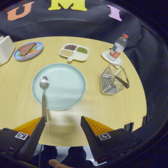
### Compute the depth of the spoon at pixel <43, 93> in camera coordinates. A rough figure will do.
22 cm

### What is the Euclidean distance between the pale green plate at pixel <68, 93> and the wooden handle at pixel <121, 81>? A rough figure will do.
20 cm

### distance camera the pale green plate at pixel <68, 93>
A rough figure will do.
27 cm

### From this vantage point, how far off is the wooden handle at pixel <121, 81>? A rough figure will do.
23 cm

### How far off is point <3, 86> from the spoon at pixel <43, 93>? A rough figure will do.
24 cm

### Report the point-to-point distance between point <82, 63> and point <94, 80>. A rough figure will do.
12 cm

